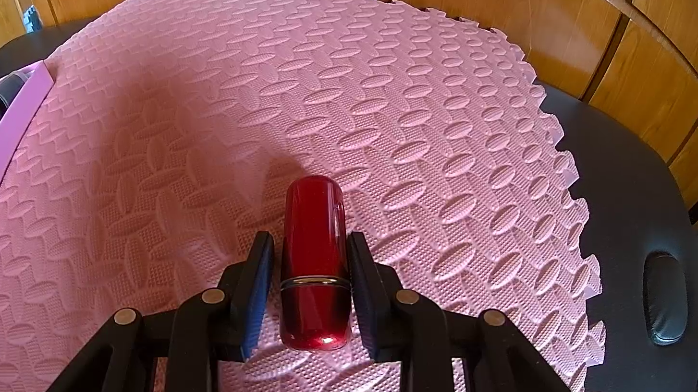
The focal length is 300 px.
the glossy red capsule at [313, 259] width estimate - 24 mm
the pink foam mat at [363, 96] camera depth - 199 mm
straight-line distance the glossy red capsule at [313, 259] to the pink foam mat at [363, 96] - 131 mm
